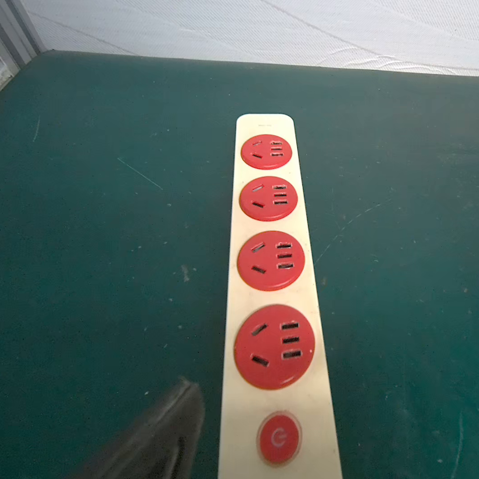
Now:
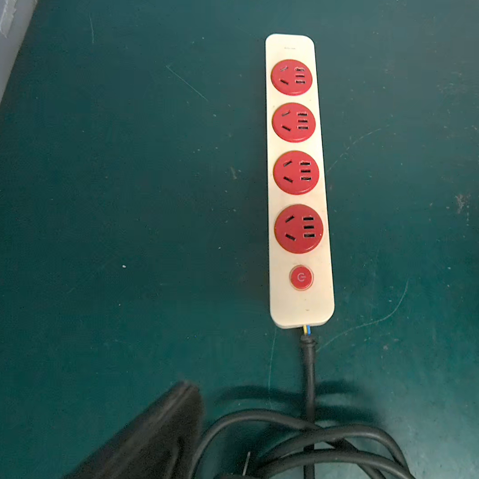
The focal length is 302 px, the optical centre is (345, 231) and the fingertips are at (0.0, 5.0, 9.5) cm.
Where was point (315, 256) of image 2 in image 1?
[304, 391]
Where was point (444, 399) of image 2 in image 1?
out of view
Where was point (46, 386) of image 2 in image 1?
out of view
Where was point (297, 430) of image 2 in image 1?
out of view
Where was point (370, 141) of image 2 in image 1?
[370, 219]
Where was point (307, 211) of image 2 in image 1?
[288, 314]
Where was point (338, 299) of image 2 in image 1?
[350, 472]
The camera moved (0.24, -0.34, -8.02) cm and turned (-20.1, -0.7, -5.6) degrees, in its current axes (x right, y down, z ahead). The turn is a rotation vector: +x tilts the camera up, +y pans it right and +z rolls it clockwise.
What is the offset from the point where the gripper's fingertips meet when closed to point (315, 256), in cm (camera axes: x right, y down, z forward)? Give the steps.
In image 1: (304, 391)
Lens distortion: small, but non-square pixels can throw off triangulation
Estimated depth ≈ 22.2 cm
Right of the camera = (x − centre x) × depth ÷ focal length = (315 − 345) × 22.2 ÷ 302 = -2.2 cm
Down from the camera = (y − centre y) × depth ÷ focal length = (256 − 231) × 22.2 ÷ 302 = 1.8 cm
Offset = (right, down, depth) − fingertips = (-2.2, 1.8, 22.2) − (0.0, 5.0, 9.5) = (-2.2, -3.2, 12.7) cm
Between the fingers? no
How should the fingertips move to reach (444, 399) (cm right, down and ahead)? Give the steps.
In image 1: out of view, so can't triangulate
Estimated depth ≈ 23.2 cm
Right of the camera ≈ 7.6 cm
Down from the camera ≈ 12.2 cm
Offset = (right, down, depth) − fingertips = (7.6, 12.2, 23.2) − (0.0, 5.0, 9.5) = (7.6, 7.2, 13.7) cm
Between the fingers? no
